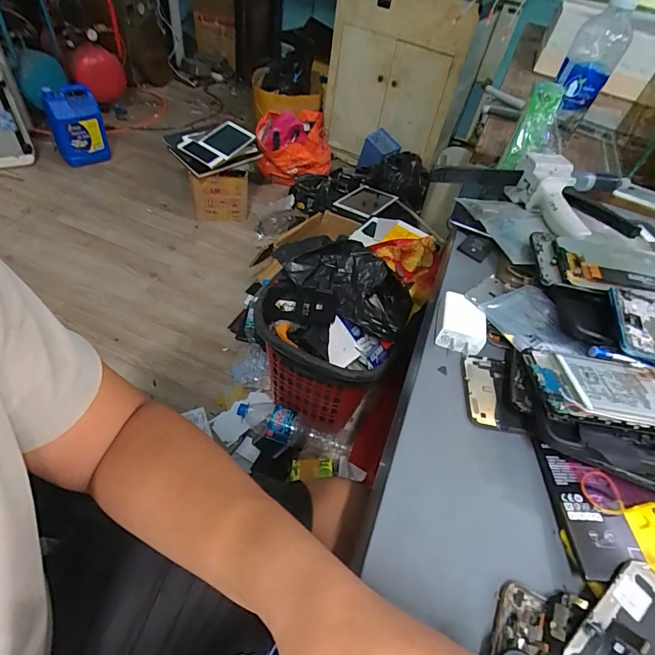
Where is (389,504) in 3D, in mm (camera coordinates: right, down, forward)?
(44, 125, 283)

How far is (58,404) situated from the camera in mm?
287

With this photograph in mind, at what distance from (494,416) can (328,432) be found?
2.455ft

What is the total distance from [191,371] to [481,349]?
3.125ft

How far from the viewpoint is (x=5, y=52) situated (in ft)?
5.336

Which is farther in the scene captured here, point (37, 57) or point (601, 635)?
point (37, 57)

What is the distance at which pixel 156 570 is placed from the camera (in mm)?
408

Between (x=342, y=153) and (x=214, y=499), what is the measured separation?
2.052 meters

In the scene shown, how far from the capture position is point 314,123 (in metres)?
1.850

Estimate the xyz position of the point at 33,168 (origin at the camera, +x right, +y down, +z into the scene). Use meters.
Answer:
(-1.209, -0.651, 1.647)

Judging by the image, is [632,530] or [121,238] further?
[121,238]

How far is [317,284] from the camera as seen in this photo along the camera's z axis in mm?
875

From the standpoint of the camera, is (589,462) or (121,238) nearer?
(589,462)

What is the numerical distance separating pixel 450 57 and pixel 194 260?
1175 millimetres

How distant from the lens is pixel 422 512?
282 millimetres

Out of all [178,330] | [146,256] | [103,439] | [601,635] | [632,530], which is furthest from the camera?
[146,256]

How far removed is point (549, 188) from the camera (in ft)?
1.573

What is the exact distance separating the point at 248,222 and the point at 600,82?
4.138ft

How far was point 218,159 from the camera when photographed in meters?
1.451

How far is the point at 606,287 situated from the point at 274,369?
0.696m

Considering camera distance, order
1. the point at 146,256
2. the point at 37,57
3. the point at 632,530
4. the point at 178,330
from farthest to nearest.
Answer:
the point at 37,57, the point at 146,256, the point at 178,330, the point at 632,530

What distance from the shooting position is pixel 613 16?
49.5 centimetres

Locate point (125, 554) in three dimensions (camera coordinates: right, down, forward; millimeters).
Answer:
(-206, 231, 408)
